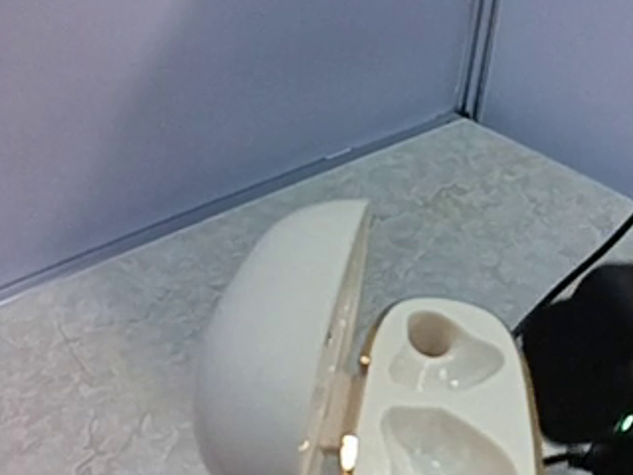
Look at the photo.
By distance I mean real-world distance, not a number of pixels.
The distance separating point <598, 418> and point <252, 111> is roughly 620 millimetres.
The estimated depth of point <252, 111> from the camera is 774 millimetres.
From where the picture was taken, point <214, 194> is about 798 millimetres away.
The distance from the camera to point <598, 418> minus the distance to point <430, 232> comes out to -533 millimetres.
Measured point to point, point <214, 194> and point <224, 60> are 166 millimetres apart.
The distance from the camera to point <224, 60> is 711 millimetres.
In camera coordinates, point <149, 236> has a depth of 724 millimetres.
